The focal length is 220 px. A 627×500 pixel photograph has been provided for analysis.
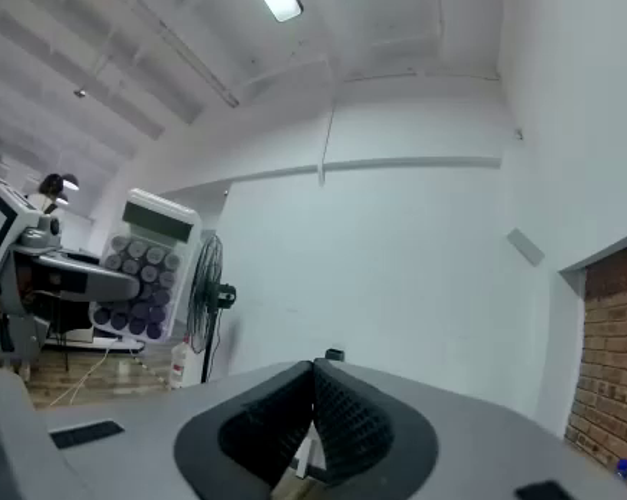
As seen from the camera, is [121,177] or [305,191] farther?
[121,177]

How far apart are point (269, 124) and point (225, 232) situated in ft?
4.426

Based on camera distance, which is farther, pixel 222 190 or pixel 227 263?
pixel 222 190

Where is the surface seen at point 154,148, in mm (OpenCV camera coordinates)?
(-3601, -2302, 4016)

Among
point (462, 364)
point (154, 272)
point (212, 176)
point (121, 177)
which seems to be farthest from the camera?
point (121, 177)

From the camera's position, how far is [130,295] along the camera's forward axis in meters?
0.170

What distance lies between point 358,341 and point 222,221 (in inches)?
70.41

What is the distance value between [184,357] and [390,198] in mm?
2454

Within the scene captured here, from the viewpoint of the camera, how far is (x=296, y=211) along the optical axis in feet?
5.937

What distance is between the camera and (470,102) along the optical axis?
1.364 metres

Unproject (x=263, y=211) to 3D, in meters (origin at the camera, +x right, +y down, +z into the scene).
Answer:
(-0.461, -0.355, 1.976)

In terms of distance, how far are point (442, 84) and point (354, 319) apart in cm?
215.5

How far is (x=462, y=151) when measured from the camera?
4.297 feet

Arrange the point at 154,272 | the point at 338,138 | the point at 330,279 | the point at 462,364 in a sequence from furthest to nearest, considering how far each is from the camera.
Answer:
1. the point at 338,138
2. the point at 330,279
3. the point at 462,364
4. the point at 154,272

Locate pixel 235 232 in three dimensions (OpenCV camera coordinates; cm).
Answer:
(-77.5, -17.8, 207.4)

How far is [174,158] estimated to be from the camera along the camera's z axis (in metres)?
3.218

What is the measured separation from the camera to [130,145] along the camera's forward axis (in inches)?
171.11

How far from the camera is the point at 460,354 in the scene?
1037 mm

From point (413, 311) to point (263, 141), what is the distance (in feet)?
7.189

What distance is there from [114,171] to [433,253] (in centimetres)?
829.7

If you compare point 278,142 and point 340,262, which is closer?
point 340,262

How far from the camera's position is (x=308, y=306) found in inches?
59.67

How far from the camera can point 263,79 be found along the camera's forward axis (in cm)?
251.7
